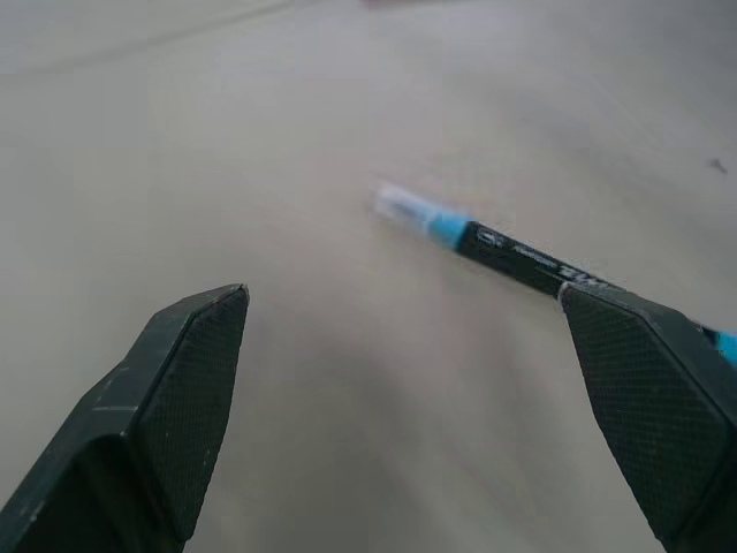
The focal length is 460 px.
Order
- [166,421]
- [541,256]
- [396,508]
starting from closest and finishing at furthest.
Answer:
[166,421]
[396,508]
[541,256]

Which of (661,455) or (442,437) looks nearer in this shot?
(661,455)

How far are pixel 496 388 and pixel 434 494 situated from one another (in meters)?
0.031

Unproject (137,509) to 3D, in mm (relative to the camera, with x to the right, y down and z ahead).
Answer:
(-30, 31, 60)

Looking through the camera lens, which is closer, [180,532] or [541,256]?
[180,532]

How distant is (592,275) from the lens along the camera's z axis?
0.442 ft

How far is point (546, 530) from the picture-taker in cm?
9.5

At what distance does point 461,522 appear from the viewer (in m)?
0.098

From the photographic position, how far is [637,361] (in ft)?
0.236

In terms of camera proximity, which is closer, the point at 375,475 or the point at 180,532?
the point at 180,532

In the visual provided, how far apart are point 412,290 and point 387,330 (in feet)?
0.051

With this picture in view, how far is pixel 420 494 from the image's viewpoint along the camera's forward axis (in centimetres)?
10.2

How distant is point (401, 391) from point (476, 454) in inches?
0.91

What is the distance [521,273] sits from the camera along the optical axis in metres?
0.137

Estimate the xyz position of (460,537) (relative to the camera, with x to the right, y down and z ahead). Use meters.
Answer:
(0.020, 0.055, 0.097)

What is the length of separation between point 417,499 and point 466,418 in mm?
23

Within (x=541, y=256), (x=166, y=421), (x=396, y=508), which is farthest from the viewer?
(x=541, y=256)

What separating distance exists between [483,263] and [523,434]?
53 millimetres

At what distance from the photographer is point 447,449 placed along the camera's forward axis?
0.108 meters

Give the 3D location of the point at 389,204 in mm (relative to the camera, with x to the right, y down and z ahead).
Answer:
(7, -25, 153)

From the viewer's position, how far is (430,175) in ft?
0.532

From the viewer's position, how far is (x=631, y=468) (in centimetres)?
7.3

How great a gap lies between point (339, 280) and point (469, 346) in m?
0.041
